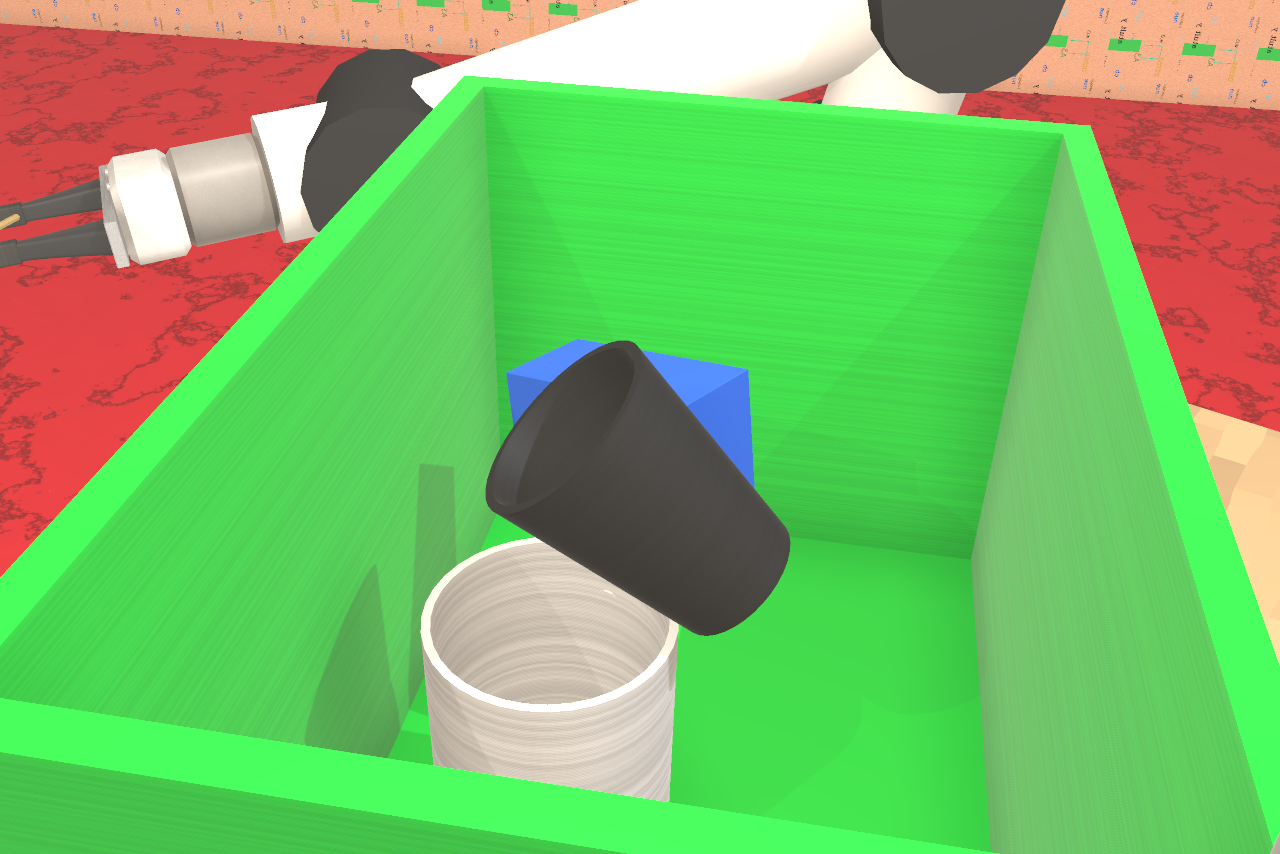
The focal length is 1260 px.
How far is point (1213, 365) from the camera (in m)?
2.406
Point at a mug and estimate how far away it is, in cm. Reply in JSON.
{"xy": [548, 655], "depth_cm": 47.1}
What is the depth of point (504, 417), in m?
0.621
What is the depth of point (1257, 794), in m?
0.223
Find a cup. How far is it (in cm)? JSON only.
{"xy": [639, 493], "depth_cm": 35.5}
